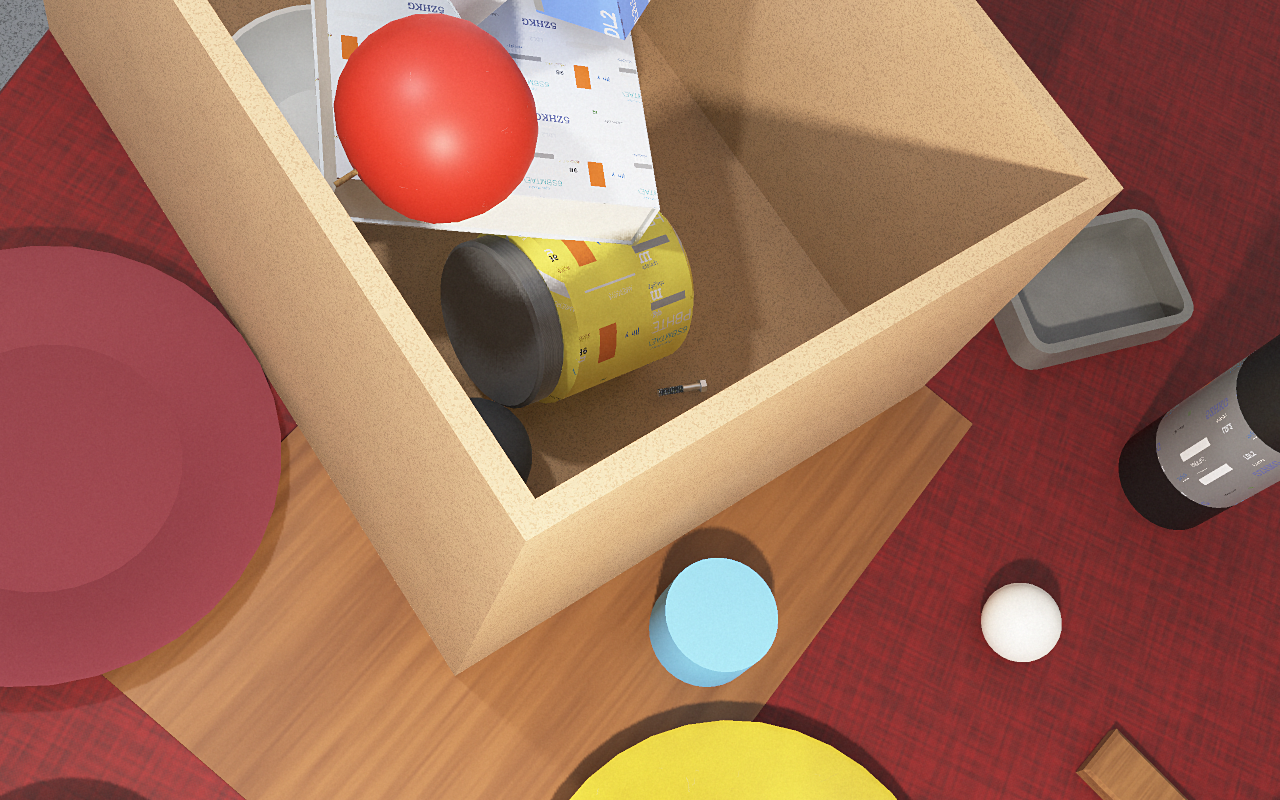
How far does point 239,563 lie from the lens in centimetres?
71.0

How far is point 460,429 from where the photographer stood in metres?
0.542

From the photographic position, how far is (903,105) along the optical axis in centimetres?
72.4

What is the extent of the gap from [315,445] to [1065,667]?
399 mm

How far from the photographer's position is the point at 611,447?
2.588 ft

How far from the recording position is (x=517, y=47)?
0.715 metres

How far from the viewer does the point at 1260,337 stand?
91.1 centimetres

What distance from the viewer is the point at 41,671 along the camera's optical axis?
675mm

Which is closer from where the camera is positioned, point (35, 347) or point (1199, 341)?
point (35, 347)

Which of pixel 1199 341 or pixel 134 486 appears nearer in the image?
pixel 134 486

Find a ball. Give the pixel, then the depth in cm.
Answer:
(1021, 622), 76.6 cm

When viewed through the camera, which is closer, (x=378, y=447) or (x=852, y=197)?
(x=378, y=447)

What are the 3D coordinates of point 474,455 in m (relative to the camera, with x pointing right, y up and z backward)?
(-0.058, -0.019, -0.540)

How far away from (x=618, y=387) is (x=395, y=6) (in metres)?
0.223

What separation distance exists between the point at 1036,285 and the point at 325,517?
0.421m

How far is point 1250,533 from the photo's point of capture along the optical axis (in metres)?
0.859

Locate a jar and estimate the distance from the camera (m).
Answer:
(564,310), 0.704 m

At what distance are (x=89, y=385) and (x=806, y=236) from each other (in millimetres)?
380

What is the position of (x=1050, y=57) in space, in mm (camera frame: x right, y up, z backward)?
(253, 211, -955)
